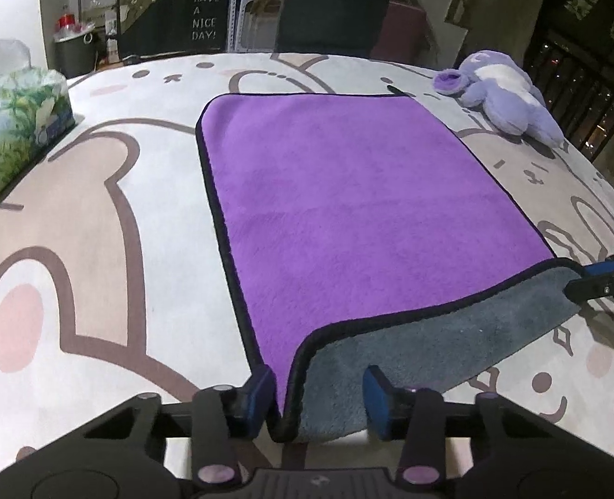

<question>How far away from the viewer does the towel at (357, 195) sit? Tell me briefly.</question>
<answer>About 26.4 cm from the camera.</answer>
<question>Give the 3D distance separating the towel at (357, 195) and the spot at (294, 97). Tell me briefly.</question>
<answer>~16.5 cm</answer>
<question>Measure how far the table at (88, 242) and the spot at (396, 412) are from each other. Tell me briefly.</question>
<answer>Roughly 21.6 cm in a straight line.</answer>
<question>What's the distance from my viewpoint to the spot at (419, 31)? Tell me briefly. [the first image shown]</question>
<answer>It's about 168.4 cm away.</answer>
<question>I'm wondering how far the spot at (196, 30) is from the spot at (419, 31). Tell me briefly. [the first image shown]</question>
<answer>I get 126.0 cm.</answer>
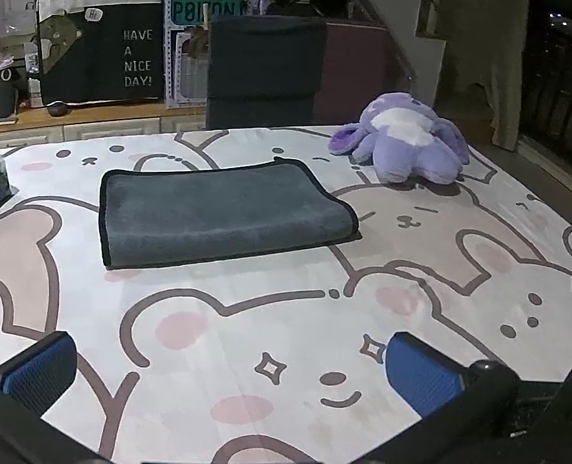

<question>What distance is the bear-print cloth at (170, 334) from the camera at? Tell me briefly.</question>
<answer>It's about 41.3 cm away.</answer>
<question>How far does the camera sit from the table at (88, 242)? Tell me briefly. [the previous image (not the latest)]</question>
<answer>Looks like 20.3 cm.</answer>
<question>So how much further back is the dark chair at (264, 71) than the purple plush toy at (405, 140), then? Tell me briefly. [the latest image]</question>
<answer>Around 68.1 cm deeper.</answer>
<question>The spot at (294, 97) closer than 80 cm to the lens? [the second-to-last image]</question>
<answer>yep</answer>
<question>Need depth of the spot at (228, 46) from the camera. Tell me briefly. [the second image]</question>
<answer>Estimated at 128.5 cm.</answer>
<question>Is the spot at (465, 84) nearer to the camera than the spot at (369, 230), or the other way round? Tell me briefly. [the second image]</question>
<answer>The spot at (369, 230) is closer to the camera.</answer>
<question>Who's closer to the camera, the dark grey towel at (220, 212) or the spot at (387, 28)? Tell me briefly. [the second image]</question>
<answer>Pretty sure it's the dark grey towel at (220, 212).</answer>
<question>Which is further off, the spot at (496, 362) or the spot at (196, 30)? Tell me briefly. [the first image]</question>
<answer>Probably the spot at (196, 30).</answer>
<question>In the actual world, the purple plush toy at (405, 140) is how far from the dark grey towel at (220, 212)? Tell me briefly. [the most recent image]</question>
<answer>31.7 cm or so.</answer>
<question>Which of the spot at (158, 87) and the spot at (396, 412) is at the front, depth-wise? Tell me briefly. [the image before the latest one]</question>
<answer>The spot at (396, 412), by the look of it.</answer>
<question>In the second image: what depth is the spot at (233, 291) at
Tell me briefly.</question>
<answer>It's about 47.1 cm away.</answer>
